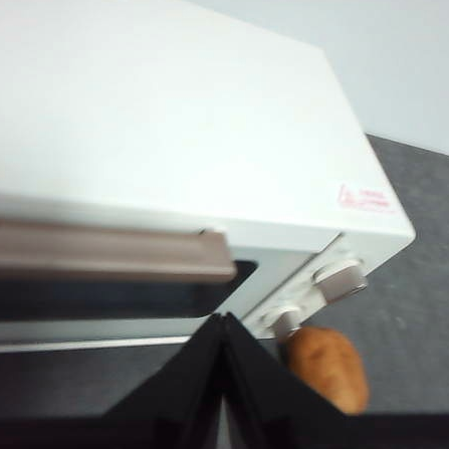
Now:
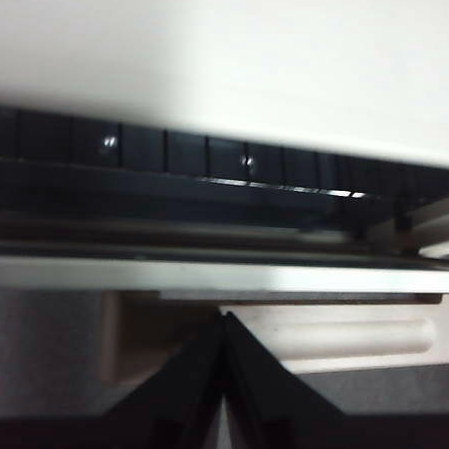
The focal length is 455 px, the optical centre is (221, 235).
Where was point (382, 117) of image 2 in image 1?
[141, 194]
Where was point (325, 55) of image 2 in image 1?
[99, 161]
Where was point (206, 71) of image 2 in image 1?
[7, 170]
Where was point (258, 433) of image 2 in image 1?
on the gripper
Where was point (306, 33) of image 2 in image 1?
[86, 149]
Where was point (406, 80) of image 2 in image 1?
[161, 174]
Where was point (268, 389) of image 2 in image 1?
on the gripper
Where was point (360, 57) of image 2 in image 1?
[126, 161]
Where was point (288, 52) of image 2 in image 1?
[71, 159]
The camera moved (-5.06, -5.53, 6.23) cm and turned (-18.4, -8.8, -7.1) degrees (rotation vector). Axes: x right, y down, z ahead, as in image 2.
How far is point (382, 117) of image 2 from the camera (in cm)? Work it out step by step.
Same point in image 1: (141, 194)
Lens distortion: small
With the camera's turn undone = (141, 194) rotated by (18.4, 8.8, 7.1) degrees = (224, 32)
Disparity in x = 224 - 382 = -158 px
Pixels from centre = 224 - 221 = 3 px
Depth = (focal length * move right - pixels from centre * move ahead) / disparity = (455 * (-5.06) - 3 * 6.23) / (-158) = (-2302.3 - 18.69) / (-158) = -2320.99 / (-158) = 14.7 cm
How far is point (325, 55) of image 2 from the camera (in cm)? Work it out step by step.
Same point in image 1: (99, 161)
Lens distortion: small
With the camera's turn undone = (99, 161) rotated by (18.4, 8.8, 7.1) degrees = (183, -10)
Disparity in x = 183 - 325 = -142 px
Pixels from centre = 183 - 221 = -38 px
Depth = (focal length * move right - pixels from centre * move ahead) / disparity = (455 * (-5.06) - (-38) * 6.23) / (-142) = (-2302.3 - (-236.74)) / (-142) = -2065.56 / (-142) = 14.5 cm
